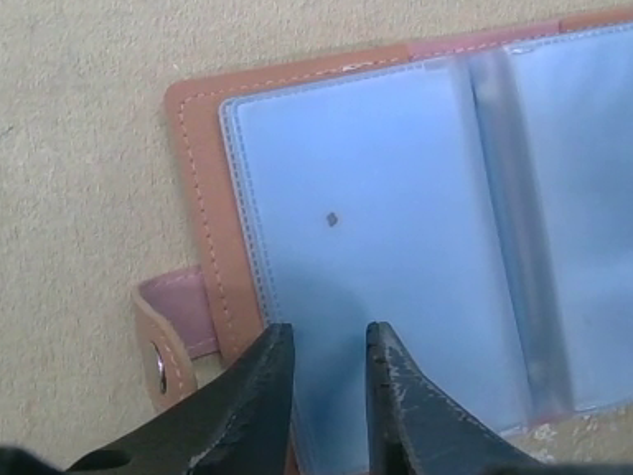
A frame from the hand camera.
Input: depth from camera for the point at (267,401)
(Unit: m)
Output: about 0.102 m
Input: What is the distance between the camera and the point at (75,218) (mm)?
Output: about 151 mm
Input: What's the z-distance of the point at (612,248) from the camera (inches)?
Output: about 6.2 in
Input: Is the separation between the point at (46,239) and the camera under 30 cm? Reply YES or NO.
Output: YES
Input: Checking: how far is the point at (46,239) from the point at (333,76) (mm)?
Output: about 77 mm
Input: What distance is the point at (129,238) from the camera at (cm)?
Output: about 15.3 cm
